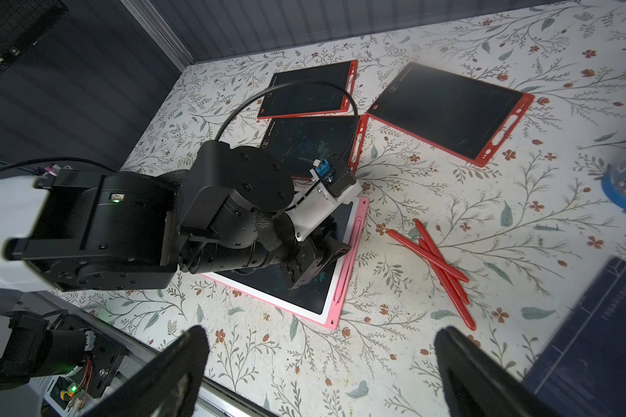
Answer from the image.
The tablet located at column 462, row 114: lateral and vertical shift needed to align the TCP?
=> right: 22.2 centimeters; up: 4.1 centimeters
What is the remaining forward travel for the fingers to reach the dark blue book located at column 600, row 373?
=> 6.9 centimeters
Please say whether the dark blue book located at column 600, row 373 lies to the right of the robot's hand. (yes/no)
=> yes
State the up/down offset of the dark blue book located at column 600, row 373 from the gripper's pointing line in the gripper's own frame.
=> down: 13.8 centimeters
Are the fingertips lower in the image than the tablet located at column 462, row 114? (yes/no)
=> yes
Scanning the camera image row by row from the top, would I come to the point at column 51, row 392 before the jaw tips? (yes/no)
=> no
